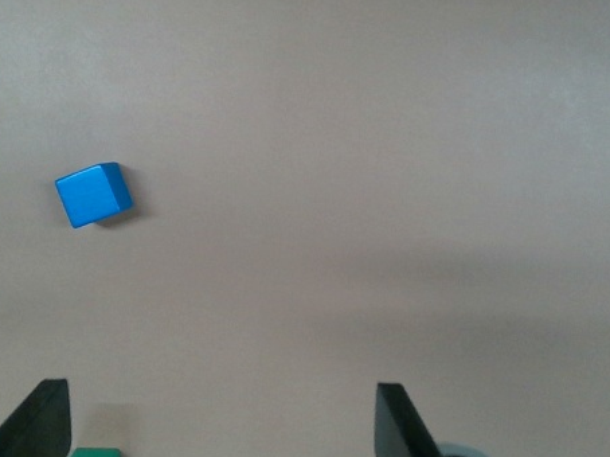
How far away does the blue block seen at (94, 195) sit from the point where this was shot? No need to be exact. 49 centimeters
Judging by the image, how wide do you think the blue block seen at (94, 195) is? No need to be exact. 6 centimeters
